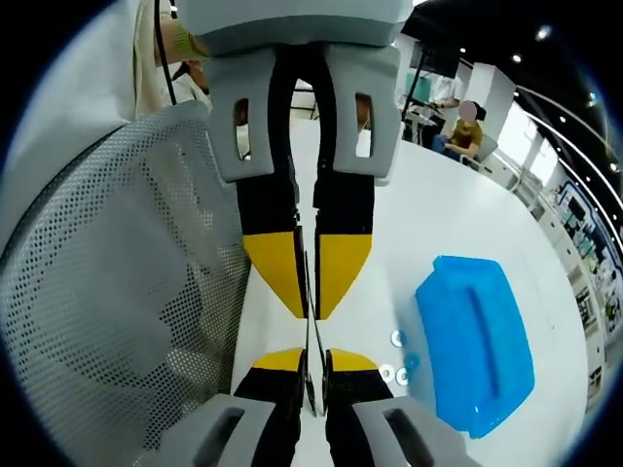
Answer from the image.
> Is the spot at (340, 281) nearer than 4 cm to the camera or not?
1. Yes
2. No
2.
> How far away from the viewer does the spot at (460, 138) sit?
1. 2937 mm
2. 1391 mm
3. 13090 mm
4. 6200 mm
2.
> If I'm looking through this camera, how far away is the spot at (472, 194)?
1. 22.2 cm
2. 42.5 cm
2.
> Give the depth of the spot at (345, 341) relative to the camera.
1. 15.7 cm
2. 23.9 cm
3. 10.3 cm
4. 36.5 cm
1.
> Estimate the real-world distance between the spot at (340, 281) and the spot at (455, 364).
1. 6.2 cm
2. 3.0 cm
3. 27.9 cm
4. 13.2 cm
4.
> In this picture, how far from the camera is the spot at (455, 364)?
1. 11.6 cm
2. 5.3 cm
1.
